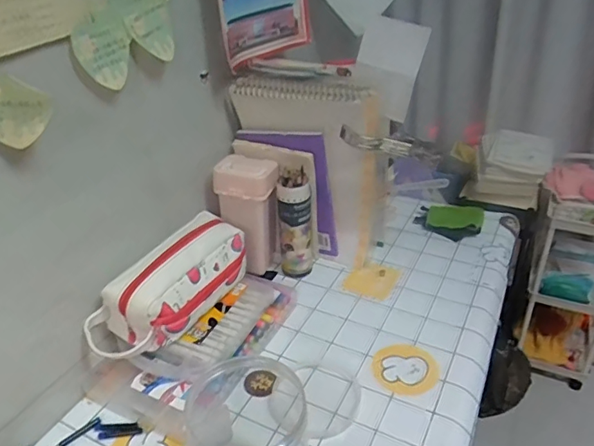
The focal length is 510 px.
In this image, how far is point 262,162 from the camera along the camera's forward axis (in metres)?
0.73

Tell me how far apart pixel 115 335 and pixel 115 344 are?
1.3 cm

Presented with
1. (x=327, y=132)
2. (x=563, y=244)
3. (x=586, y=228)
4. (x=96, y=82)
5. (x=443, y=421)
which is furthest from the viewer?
(x=563, y=244)

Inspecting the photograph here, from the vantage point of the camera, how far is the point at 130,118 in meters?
0.60

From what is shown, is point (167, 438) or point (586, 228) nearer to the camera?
point (167, 438)

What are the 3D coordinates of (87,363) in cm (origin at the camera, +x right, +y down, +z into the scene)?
(-24.9, 16.6, 59.9)

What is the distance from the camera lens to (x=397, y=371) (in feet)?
2.06

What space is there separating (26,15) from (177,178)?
29.5 centimetres

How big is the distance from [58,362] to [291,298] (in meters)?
0.30

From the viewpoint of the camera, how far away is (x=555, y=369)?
61.23 inches

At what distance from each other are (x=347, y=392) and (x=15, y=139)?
43.9 centimetres

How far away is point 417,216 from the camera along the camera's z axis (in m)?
0.94

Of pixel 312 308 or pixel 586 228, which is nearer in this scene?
pixel 312 308

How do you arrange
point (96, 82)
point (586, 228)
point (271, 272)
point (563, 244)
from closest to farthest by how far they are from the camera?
point (96, 82)
point (271, 272)
point (586, 228)
point (563, 244)

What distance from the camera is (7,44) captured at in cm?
42.5

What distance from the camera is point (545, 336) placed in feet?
5.35

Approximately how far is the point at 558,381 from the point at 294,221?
127.9 cm

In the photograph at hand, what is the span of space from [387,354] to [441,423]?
112mm

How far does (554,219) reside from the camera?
134.6 centimetres

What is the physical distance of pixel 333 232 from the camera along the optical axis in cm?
79.4

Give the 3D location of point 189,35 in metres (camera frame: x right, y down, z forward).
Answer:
(-0.136, -0.237, 0.640)

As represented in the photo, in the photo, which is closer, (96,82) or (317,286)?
(96,82)

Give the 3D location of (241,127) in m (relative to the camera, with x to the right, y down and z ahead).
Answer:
(-0.083, -0.144, 0.762)
